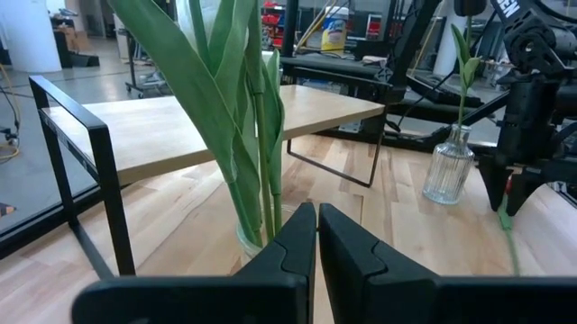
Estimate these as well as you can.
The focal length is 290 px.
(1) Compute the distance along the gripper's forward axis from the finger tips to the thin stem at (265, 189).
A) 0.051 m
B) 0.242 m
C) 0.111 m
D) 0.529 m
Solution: A
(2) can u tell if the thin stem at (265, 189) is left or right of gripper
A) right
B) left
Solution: B
